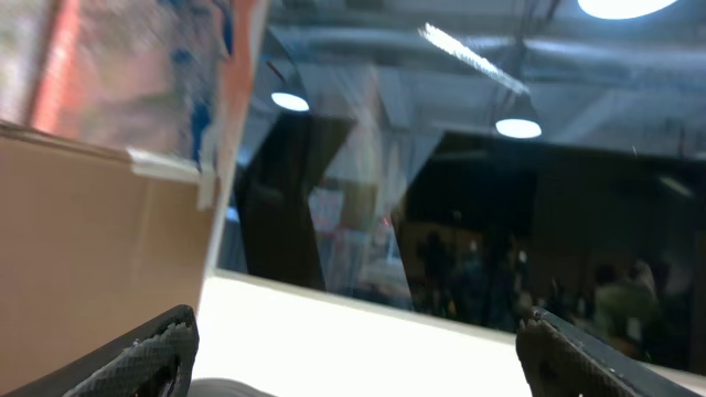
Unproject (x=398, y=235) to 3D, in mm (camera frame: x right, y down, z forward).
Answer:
(97, 82, 812)

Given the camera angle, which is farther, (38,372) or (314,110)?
(314,110)

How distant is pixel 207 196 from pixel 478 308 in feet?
2.137

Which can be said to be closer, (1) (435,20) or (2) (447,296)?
(2) (447,296)

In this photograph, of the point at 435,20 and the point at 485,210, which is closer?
the point at 485,210

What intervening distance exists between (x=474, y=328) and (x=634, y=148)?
1.652 ft

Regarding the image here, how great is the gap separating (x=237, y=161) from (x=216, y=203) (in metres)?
0.122

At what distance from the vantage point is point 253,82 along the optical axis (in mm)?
919

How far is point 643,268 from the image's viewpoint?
2.363 ft

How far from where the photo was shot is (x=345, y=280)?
32.64 inches

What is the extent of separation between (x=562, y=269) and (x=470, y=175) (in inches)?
10.67

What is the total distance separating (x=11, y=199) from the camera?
0.447 meters

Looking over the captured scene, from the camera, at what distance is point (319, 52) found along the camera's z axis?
2.897 feet

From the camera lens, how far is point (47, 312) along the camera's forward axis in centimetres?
51.2

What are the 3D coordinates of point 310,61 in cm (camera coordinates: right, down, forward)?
(-11.2, -34.2, 88.6)

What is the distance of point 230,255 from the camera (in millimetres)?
891

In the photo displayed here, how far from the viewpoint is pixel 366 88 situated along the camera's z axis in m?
0.852
